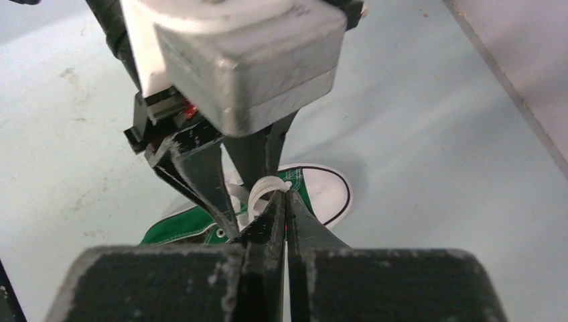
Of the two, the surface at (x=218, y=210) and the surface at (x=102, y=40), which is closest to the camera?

The surface at (x=218, y=210).

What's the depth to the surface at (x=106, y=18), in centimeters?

14.0 cm.

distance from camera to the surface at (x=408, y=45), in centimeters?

43.0 cm.

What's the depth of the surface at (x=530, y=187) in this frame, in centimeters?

40.5 cm.

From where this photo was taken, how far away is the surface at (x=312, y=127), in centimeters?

39.9 cm.

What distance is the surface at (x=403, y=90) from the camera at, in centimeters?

41.7 cm.

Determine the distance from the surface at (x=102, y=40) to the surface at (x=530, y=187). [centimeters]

64.0 cm.

